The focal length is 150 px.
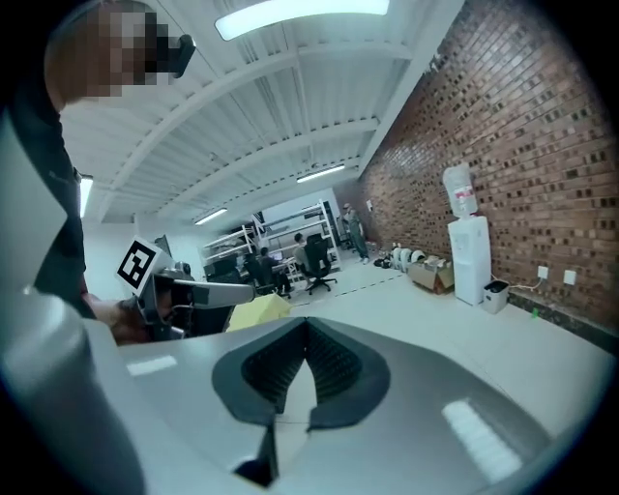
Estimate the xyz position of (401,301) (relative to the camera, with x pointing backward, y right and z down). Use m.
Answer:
(-1.607, 1.176, 0.701)

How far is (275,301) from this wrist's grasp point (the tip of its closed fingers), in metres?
1.015

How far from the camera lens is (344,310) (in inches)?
74.05

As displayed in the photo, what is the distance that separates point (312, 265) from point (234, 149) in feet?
8.101

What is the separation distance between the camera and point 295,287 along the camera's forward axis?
3.488 metres

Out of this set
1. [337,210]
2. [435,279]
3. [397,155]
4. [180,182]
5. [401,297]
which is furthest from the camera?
[337,210]

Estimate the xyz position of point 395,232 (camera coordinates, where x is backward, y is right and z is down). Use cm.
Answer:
(-298.2, 192.1, -29.8)

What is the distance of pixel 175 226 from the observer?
3.429 m

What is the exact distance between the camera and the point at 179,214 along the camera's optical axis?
338.5cm

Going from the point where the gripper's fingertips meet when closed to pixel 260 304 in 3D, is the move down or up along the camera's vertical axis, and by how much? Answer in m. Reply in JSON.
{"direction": "down", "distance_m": 0.354}

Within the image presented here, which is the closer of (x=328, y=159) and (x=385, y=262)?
(x=385, y=262)

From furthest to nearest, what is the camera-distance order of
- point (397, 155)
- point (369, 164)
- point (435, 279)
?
point (369, 164), point (397, 155), point (435, 279)

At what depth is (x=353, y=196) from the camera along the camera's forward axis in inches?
204.87

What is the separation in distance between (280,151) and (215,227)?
13.468 ft

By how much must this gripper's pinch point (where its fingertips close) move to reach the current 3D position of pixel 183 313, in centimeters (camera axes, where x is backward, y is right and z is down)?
(-4.0, -15.8, 3.6)

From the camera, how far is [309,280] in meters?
2.900

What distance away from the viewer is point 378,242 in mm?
4168

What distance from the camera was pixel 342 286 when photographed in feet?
8.986

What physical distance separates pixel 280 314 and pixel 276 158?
9.761 ft

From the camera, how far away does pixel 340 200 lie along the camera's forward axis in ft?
17.481

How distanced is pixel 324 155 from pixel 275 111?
184.8 centimetres

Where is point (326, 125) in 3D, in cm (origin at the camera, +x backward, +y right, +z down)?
(-213.1, 30.8, -211.9)

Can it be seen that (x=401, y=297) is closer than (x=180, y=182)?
Yes

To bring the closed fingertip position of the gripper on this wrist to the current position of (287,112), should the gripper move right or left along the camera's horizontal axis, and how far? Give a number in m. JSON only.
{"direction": "left", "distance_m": 0.294}

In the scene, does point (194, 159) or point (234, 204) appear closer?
point (194, 159)

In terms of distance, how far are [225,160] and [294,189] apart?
2.233 m

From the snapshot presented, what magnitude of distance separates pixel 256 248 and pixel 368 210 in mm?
3704
